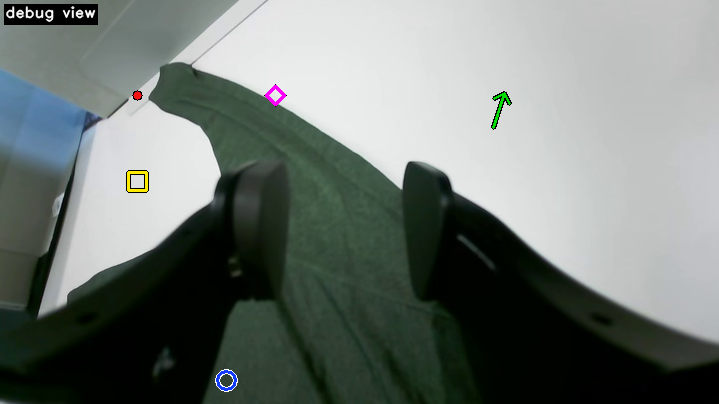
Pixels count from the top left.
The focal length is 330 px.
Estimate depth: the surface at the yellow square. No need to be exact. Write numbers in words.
fifty-two centimetres
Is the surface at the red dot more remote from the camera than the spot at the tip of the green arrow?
yes
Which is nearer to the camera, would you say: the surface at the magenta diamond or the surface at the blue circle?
the surface at the blue circle
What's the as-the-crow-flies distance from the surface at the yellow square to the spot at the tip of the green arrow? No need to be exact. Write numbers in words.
fifty-four centimetres
